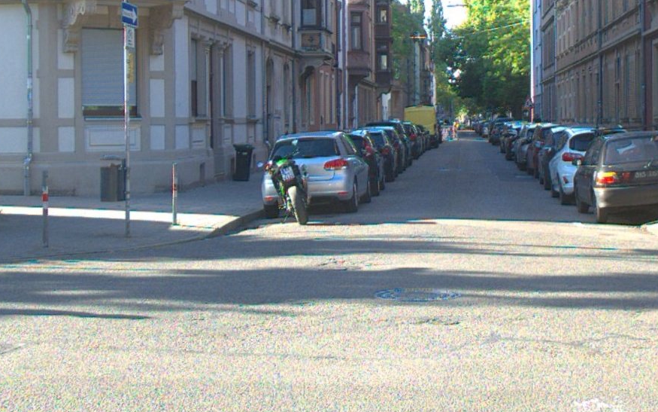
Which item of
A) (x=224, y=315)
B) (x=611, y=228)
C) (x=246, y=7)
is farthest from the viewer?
(x=246, y=7)

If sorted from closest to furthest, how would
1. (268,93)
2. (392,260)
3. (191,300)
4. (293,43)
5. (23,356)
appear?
(23,356), (191,300), (392,260), (268,93), (293,43)

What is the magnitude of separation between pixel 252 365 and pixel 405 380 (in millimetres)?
1139

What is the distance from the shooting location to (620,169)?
62.4 feet

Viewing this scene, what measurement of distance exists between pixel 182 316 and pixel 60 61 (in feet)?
52.3

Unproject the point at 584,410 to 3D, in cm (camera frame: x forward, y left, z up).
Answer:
(658, -137, -104)

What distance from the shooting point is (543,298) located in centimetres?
1083

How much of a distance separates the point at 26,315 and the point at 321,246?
6.58m

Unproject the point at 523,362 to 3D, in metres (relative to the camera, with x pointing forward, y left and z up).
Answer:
(7.75, -1.24, -0.94)

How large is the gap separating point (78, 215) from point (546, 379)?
15211 mm

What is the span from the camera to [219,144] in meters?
31.6

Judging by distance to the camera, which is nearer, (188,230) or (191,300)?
(191,300)

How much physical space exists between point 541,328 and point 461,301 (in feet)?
5.22

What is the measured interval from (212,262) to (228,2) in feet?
59.8

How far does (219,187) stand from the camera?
99.0 feet

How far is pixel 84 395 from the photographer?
7112mm

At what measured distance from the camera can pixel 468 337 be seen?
8823 mm

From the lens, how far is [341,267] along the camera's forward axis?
14006 millimetres

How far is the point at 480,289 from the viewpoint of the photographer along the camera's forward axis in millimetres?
11526

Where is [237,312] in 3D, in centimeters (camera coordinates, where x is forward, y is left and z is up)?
(1027, 76, -84)

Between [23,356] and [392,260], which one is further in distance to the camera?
[392,260]

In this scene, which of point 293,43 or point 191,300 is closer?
point 191,300

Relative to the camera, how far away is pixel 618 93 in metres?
45.6
